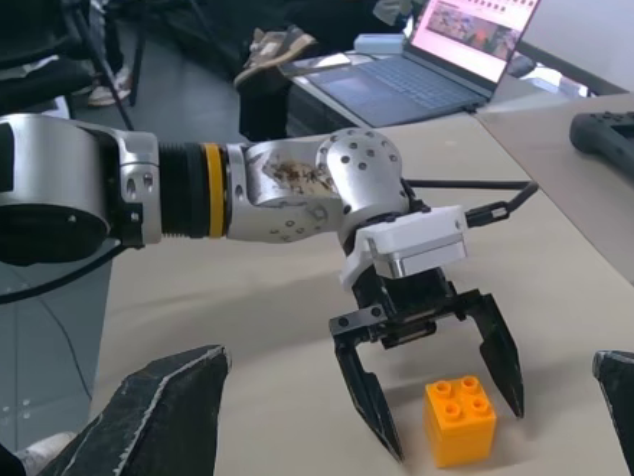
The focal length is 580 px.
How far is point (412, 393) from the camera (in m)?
0.356
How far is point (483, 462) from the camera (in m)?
0.318
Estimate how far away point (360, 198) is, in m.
0.340
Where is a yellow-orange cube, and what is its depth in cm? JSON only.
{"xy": [460, 419], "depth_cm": 29.7}
